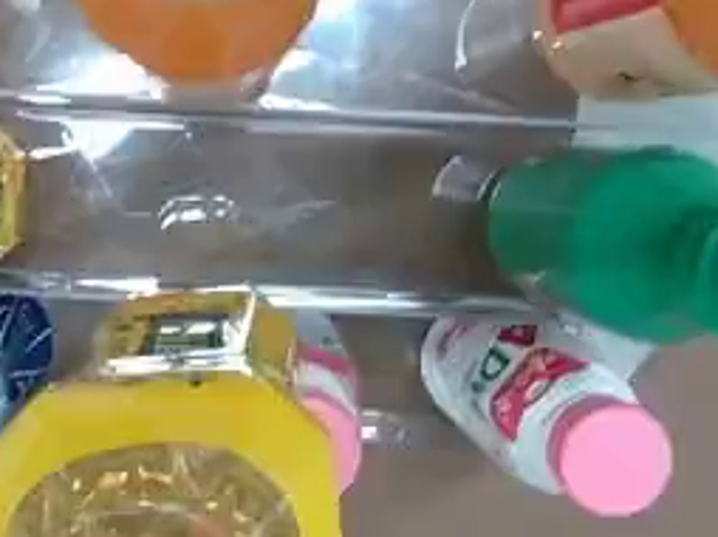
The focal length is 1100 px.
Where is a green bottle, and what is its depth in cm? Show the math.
Position in the image: (643, 238)
Endpoints: (658, 341), (715, 164)
Span in the image = sqrt((715 - 658)**2 + (341 - 164)**2) = 186 px
True span ~ 5.9 cm
Depth = focal length * true span / span in the image = 1100 * 5.9 / 186 = 34.9 cm
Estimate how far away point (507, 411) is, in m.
0.424
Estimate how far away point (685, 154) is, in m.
0.360
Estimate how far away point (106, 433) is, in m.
0.182
